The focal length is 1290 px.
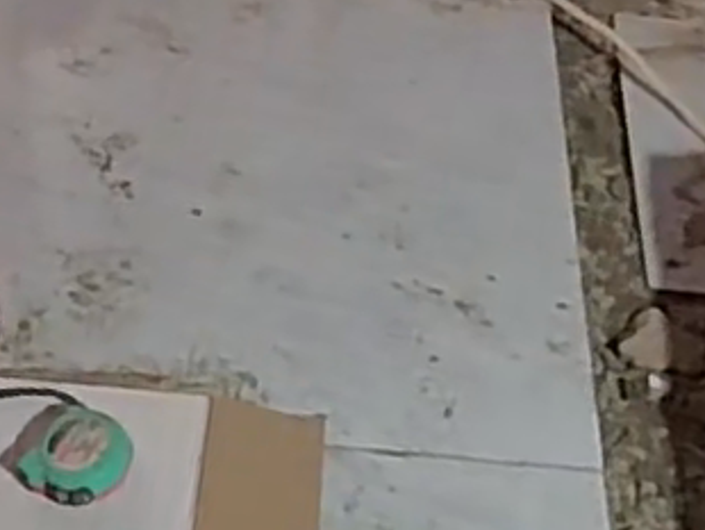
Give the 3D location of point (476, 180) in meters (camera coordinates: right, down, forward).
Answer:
(0.110, -0.076, 1.163)

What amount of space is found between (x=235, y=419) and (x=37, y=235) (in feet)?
0.874

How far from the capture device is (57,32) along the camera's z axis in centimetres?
131.2

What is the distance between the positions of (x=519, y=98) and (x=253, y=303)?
35.8 cm

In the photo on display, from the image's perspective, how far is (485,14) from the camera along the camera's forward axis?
1355mm

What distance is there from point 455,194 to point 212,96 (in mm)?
265

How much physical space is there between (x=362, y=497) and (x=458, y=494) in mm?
69

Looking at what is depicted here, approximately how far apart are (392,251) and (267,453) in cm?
23.4

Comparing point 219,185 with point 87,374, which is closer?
point 87,374

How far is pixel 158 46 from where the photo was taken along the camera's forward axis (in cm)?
130.4

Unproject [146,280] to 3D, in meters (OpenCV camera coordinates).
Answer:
(-0.174, 0.013, 1.083)

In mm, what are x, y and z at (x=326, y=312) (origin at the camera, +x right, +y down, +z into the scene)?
(-22, 39, 1062)

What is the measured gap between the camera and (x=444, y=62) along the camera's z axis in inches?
50.18

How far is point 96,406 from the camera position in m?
0.956

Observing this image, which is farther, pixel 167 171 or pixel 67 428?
pixel 167 171

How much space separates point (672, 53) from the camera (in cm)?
139.0

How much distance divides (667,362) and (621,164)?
9.69 inches

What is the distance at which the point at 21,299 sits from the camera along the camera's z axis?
1.050 m

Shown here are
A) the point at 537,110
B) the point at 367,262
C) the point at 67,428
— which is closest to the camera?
the point at 67,428

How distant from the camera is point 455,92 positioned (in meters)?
1.239

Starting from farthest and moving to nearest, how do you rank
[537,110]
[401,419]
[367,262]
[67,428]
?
[537,110] > [367,262] > [401,419] > [67,428]

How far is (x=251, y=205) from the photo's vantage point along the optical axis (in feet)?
3.750

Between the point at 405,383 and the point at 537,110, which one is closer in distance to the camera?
the point at 405,383
